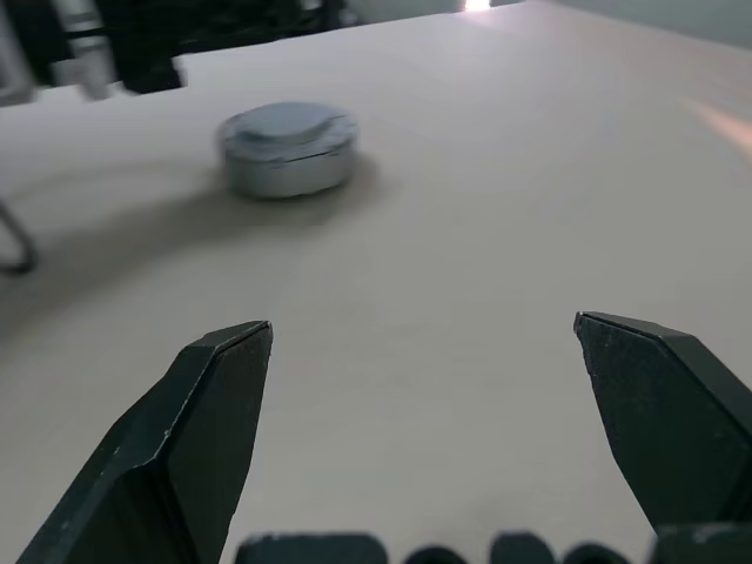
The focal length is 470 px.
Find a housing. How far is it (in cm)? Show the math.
Pixel: (289, 172)
Edges: (221, 158), (356, 141)
Size in pixels = √((356 - 221)² + (158 - 141)²) = 136 px
Physical size ≈ 9.8 cm
Distance from the camera = focal length × physical size / size in pixels = 470 × 9.8 / 136 = 33.9 cm
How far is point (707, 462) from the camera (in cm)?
6.5
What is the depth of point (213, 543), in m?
0.070
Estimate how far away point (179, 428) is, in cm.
6.2
